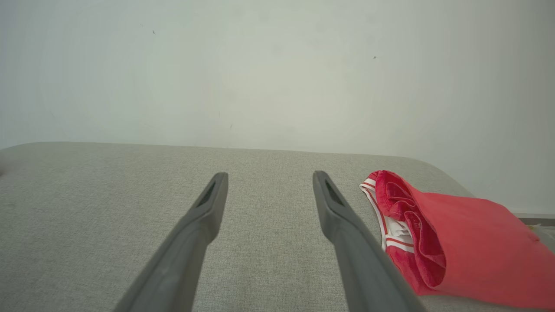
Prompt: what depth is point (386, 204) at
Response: Roughly 26.9 cm from the viewpoint.

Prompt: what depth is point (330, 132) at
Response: Roughly 62.8 cm from the viewpoint.

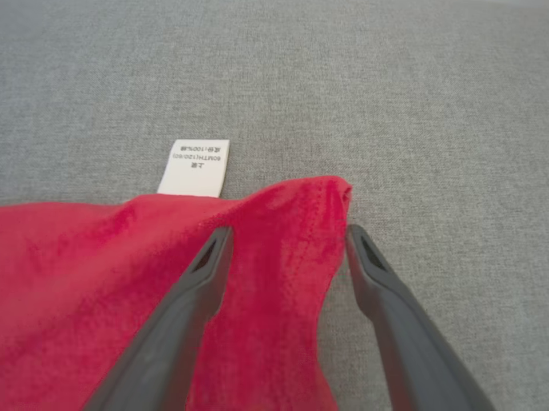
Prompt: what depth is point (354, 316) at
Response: Roughly 11.0 cm from the viewpoint.

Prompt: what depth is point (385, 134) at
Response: Roughly 14.5 cm from the viewpoint.

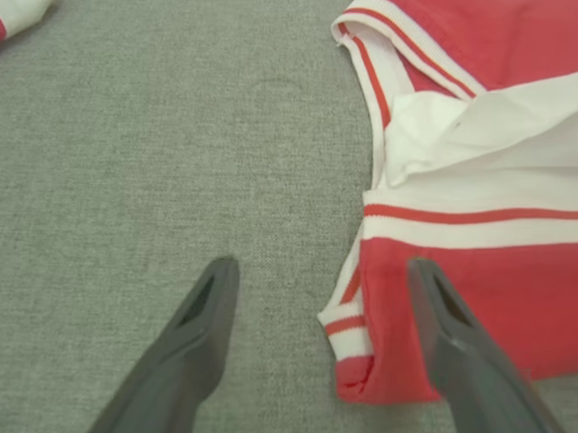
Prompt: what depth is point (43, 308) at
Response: Roughly 12.9 cm from the viewpoint.

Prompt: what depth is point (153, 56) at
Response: Roughly 19.9 cm from the viewpoint.

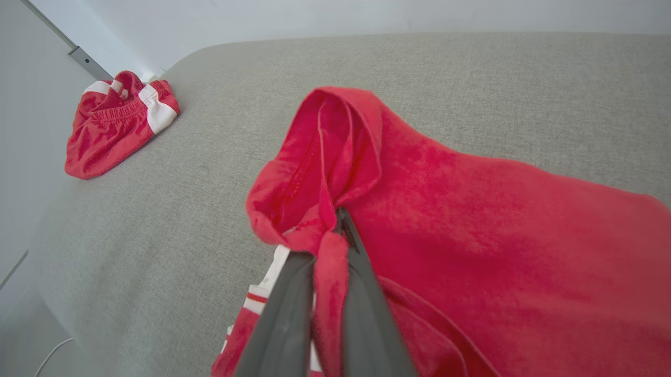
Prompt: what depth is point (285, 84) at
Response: Roughly 30.2 cm from the viewpoint.

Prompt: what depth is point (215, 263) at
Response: Roughly 21.3 cm from the viewpoint.

